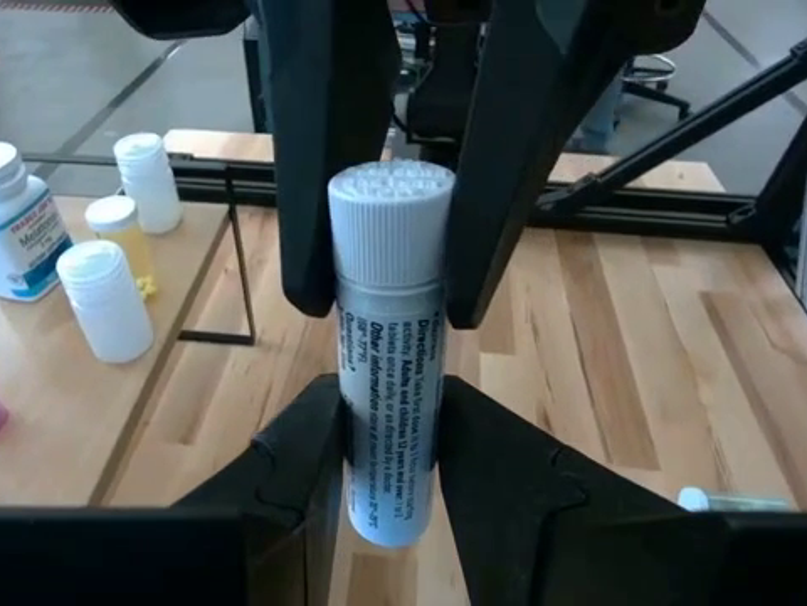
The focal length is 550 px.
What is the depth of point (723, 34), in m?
3.285
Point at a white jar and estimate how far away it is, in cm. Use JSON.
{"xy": [2, 212], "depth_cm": 29.8}
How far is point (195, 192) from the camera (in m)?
0.674
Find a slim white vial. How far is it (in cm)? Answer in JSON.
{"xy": [387, 194], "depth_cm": 7.6}
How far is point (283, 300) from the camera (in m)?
0.548
